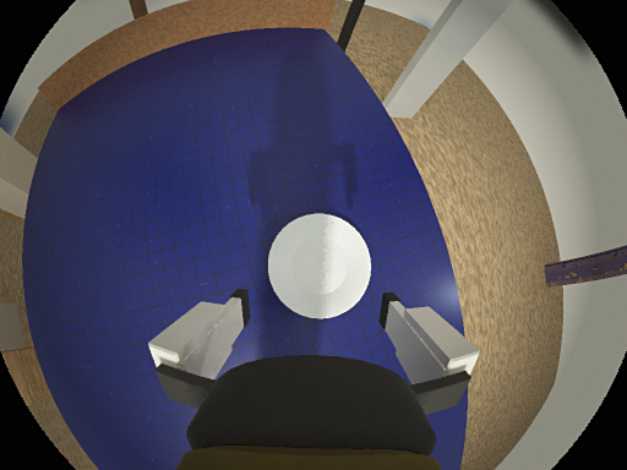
I'd like the distance from the camera to the spot at pixel [343, 208]. Report lengths in cm.
31.0
Checking: how far is the plate seen at [319, 266] from the spot at pixel [507, 340]? Report lengths in cm.
217.9
whether the plate seen at [319, 266] is farther from the viewer than the spot at pixel [507, 340]
(Y/N)
N
I want to know how far the spot at pixel [194, 411] is from the camera. Report lengths in cm.
19.6
What's the depth of the spot at pixel [241, 235] in this frame? Report lengths in cm.
27.2
From the viewpoint of this shot, is the spot at pixel [319, 280] under 60 cm away? (Y/N)
Y
Estimate the distance between the camera and the spot at pixel [430, 417]. Report lengths in cm.
25.8
Along the viewing direction, how far away is the spot at pixel [343, 353]? Report lengths in cm.
26.3
